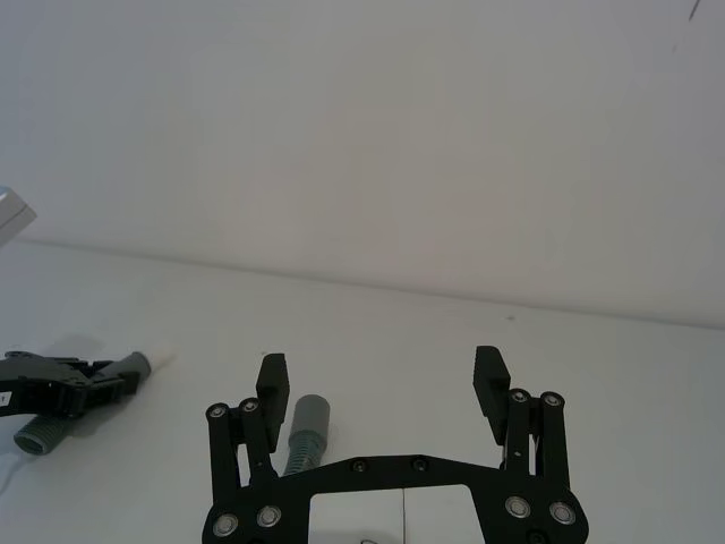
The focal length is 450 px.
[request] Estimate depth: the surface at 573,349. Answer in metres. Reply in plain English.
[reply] Relative to the camera, the surface at 573,349 sits at a depth of 0.549 metres.
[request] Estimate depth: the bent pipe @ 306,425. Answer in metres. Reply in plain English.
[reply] Relative to the camera, the bent pipe @ 306,425 sits at a depth of 0.361 metres.
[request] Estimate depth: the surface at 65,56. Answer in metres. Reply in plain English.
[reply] Relative to the camera, the surface at 65,56 sits at a depth of 0.543 metres.
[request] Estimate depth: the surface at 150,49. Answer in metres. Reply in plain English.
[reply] Relative to the camera, the surface at 150,49 sits at a depth of 0.524 metres.
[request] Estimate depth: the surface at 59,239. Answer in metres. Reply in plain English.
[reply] Relative to the camera, the surface at 59,239 sits at a depth of 0.690 metres.
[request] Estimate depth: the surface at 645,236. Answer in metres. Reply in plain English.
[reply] Relative to the camera, the surface at 645,236 sits at a depth of 0.559 metres.
